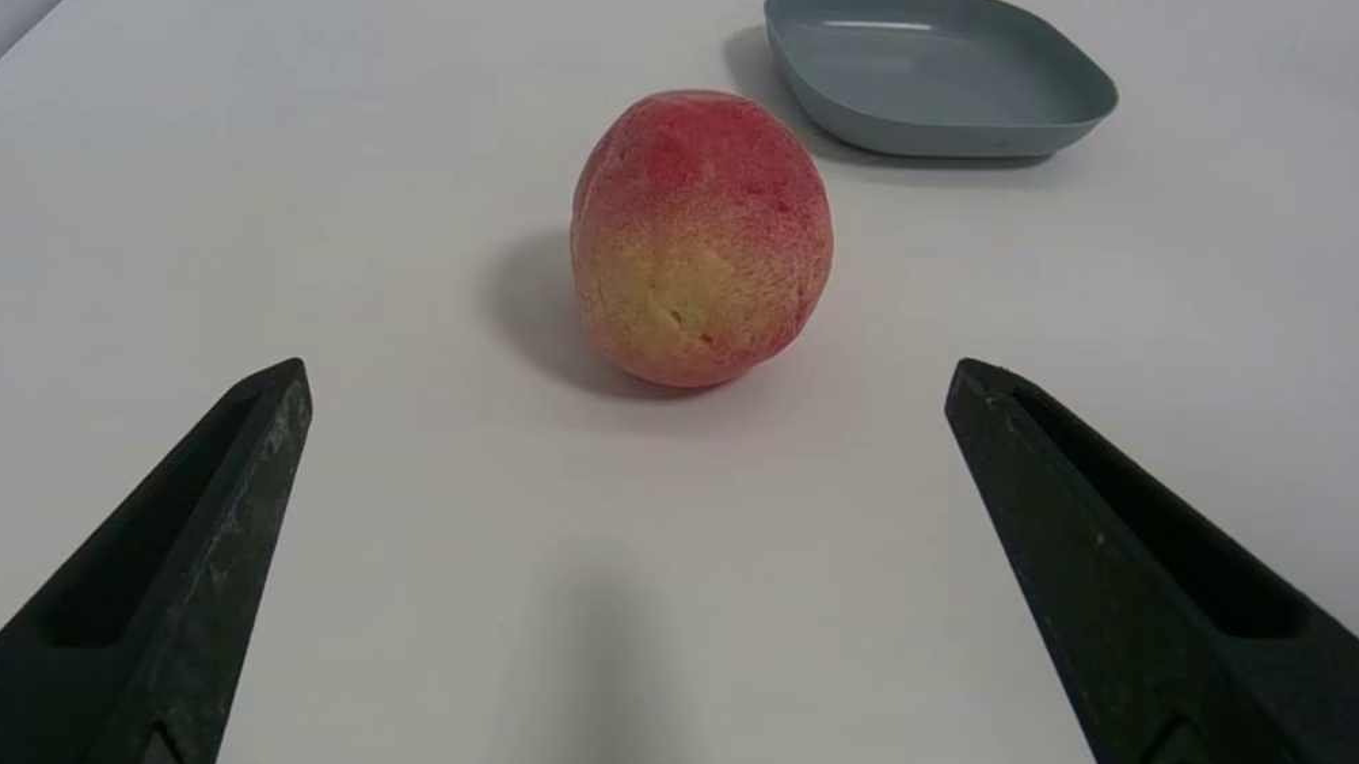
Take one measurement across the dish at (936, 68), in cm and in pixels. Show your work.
Real size ≈ 14.1 cm
Opposite edges: (776, 64), (1114, 82)
Apparent size = √((1114 − 776)² + (82 − 64)²) = 338 px
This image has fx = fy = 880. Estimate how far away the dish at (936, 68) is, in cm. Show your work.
Distance from the camera = focal length × real size ÷ apparent size = 880 × 14.1 ÷ 338 = 36.7 cm
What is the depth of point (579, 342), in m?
0.261
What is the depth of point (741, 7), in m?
0.446
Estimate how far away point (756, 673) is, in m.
0.189
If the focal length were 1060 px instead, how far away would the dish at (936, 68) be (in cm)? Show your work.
Distance from the camera = focal length × real size ÷ apparent size = 1060 × 14.1 ÷ 338 = 44.2 cm
